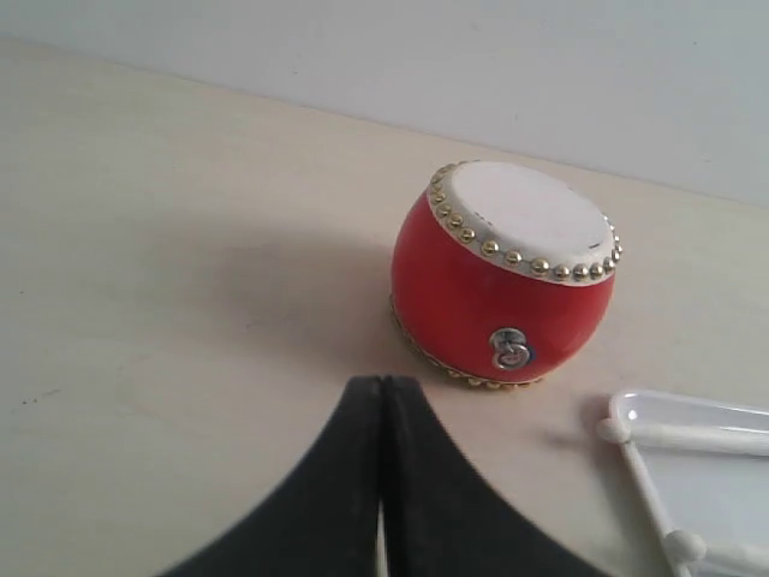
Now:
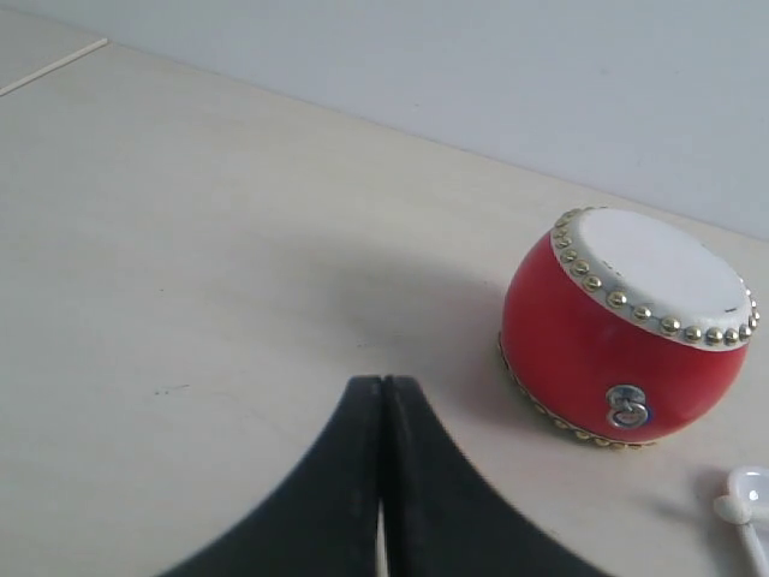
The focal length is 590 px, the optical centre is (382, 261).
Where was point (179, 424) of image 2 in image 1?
[52, 433]
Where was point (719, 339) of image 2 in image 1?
[585, 274]
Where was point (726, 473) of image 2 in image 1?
[607, 397]
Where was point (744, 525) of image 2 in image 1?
[625, 444]
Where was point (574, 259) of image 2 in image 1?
[449, 213]
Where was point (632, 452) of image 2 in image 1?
[522, 391]
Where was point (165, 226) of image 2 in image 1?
[19, 223]
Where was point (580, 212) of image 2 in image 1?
[454, 167]
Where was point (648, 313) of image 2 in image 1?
[519, 257]
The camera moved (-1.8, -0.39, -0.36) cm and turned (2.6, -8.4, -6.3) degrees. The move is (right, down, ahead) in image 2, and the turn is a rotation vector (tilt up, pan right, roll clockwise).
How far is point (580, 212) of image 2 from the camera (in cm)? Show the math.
In image 1: (454, 167)
Lens distortion: small
Without the rotation = (454, 167) rotated by (-2.6, 8.4, 6.3) degrees = (552, 205)
Parallax in x = 552 − 580 = -28 px
Pixels from centre = 552 − 382 = 170 px
Depth = (focal length × move right − pixels from centre × move ahead) / parallax = (590 × (-1.8) − 170 × (-0.36)) / (-28) = (-1062 − (-61.2)) / (-28) = -1000.8 / (-28) = 35.7 cm
